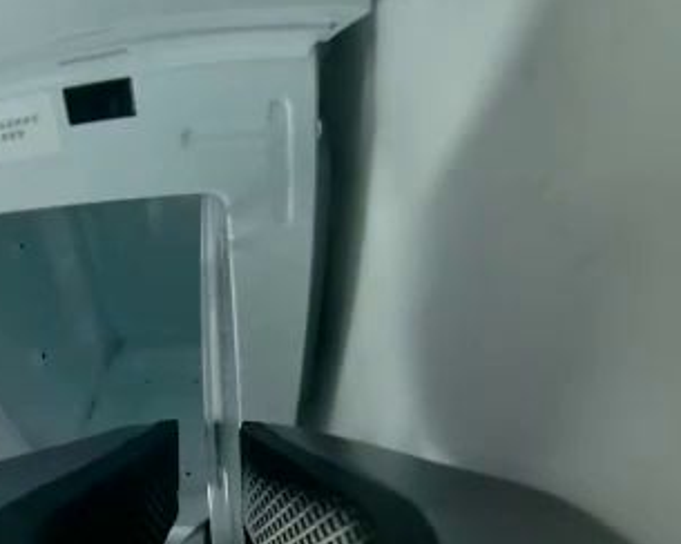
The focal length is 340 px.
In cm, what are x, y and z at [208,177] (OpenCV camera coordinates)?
(-3.8, -3.0, 9.6)

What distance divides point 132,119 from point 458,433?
5.00 inches

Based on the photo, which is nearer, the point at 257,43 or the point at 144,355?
the point at 257,43

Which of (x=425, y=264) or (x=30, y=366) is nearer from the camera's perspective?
(x=425, y=264)

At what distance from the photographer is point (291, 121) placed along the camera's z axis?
0.096 meters

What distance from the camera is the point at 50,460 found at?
0.053 m

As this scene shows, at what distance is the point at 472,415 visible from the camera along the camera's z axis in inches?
3.45

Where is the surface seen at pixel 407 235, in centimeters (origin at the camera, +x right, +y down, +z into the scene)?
(2.0, -1.1, 10.6)

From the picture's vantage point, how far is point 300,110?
0.095 meters

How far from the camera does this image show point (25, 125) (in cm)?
6.7

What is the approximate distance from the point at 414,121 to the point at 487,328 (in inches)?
2.19

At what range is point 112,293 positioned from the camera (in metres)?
0.373

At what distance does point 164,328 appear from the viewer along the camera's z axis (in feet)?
1.393

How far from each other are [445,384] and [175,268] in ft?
1.231

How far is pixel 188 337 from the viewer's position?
44.2 cm

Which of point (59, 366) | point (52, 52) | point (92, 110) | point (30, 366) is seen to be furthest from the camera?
point (59, 366)

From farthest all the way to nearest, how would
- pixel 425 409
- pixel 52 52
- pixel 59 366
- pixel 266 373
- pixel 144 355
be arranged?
pixel 144 355
pixel 59 366
pixel 266 373
pixel 425 409
pixel 52 52

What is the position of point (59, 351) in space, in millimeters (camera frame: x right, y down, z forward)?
(-291, 90, 269)

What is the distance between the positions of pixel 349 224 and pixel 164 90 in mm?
83

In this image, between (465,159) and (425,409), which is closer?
(465,159)

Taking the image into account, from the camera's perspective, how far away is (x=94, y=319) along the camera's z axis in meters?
0.355

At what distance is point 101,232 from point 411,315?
378 millimetres

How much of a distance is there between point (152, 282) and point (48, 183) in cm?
34.6
